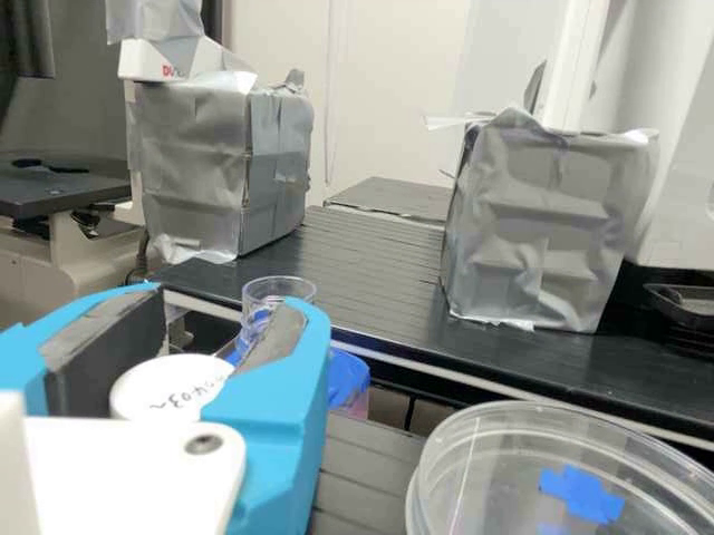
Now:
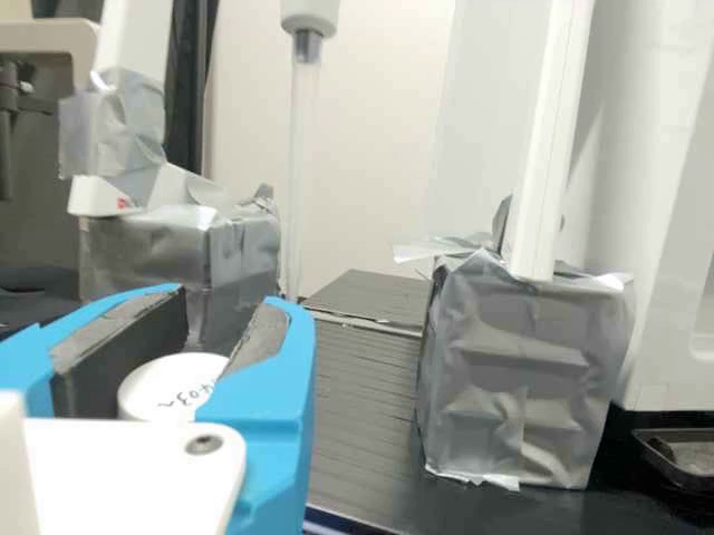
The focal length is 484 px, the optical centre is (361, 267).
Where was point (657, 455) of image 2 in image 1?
[665, 300]
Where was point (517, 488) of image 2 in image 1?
[531, 330]
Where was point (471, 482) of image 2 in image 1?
[490, 323]
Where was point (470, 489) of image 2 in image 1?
[489, 329]
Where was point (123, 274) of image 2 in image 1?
[169, 141]
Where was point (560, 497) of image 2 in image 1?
[571, 339]
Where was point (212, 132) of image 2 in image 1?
[232, 40]
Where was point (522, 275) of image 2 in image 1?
[553, 127]
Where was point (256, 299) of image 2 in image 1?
[290, 174]
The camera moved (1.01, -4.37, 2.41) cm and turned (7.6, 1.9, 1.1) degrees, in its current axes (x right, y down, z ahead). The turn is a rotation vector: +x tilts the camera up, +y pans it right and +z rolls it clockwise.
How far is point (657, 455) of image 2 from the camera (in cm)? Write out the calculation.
Match in image 1: (665, 300)
Lens distortion: small
With the camera's turn undone = (665, 300) rotated by (-7.6, -1.9, -1.1) degrees = (649, 358)
Parallax in y = 358 - 455 = -97 px
Pixels from centre = 358 - 267 = 91 px
Depth = (focal length * move down - pixels from centre * move ahead) / parallax = (484 * (-4.37) - 91 * 2.41) / (-97) = (-2115.08 - 219.31) / (-97) = -2334.39 / (-97) = 24.1 cm
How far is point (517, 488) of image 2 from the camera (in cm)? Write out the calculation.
Match in image 1: (531, 330)
Lens distortion: small
With the camera's turn undone = (531, 330) rotated by (-7.6, -1.9, -1.1) degrees = (519, 393)
Parallax in y = 393 - 488 = -95 px
Pixels from centre = 393 - 267 = 126 px
Depth = (focal length * move down - pixels from centre * move ahead) / parallax = (484 * (-4.37) - 126 * 2.41) / (-95) = (-2115.08 - 303.66) / (-95) = -2418.74 / (-95) = 25.5 cm
